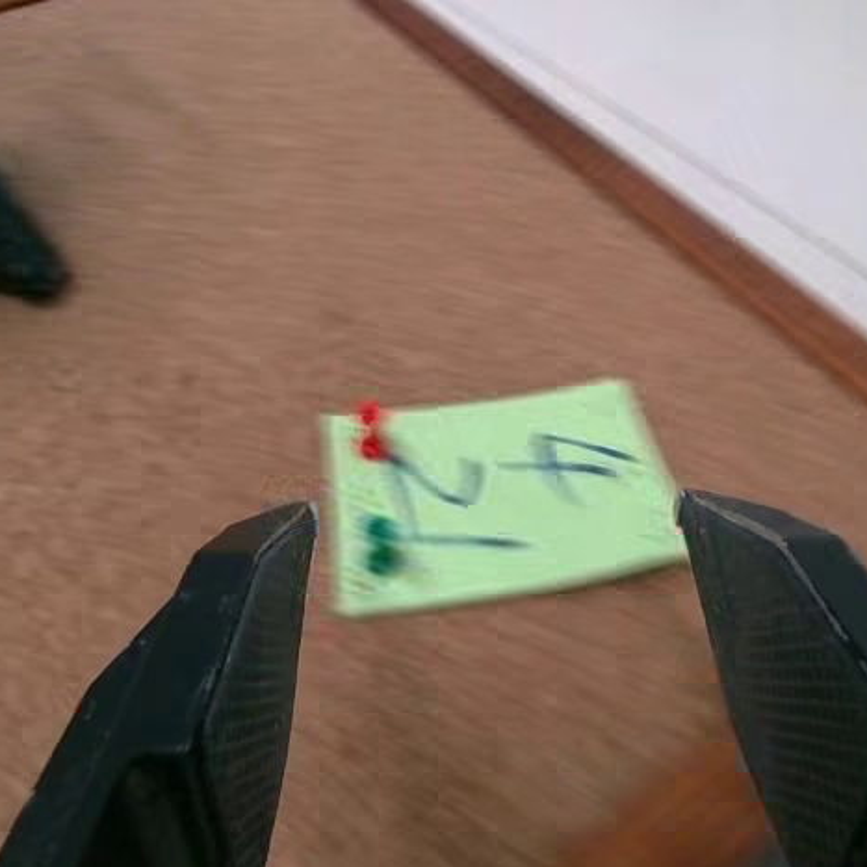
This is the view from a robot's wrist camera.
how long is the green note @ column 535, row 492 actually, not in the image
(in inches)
approximately 3.2 inches
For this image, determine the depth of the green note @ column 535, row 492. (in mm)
approximately 172 millimeters
